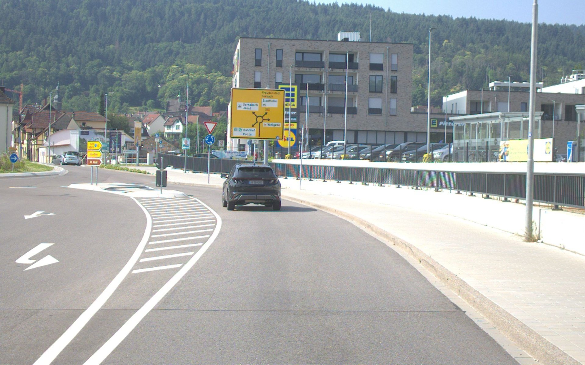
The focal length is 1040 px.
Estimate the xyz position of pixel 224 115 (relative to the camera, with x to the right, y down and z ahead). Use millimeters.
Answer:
(-3916, -3702, 61531)

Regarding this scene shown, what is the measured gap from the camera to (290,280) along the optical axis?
1393 centimetres

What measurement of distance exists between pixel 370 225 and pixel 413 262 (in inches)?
413

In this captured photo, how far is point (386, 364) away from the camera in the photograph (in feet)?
26.8

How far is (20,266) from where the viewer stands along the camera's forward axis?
1534 cm

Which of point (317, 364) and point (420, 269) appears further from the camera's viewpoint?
point (420, 269)

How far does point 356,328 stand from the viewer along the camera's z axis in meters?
9.89

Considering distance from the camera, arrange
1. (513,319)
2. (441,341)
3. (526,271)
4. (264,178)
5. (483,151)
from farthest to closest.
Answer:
(483,151) → (264,178) → (526,271) → (513,319) → (441,341)

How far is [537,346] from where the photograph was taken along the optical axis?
8.55 m

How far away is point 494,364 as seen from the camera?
8.23 meters

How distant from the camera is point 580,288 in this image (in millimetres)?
12331

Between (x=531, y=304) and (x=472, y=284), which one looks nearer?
(x=531, y=304)

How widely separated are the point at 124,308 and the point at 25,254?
690cm

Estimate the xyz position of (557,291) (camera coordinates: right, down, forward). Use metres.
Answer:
(3.07, 1.29, 12.02)

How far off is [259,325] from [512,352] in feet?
8.13

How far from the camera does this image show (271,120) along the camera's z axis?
59.8 m

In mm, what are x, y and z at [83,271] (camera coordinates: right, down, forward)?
(-2946, 1305, 14824)

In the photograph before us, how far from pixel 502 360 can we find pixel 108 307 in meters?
4.58

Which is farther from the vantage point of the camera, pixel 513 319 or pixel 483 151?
pixel 483 151

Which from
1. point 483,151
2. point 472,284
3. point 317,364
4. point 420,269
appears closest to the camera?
point 317,364

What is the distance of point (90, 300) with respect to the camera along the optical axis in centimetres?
1167

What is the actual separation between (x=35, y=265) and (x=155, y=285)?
3139mm

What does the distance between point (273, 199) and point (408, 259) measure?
18767mm
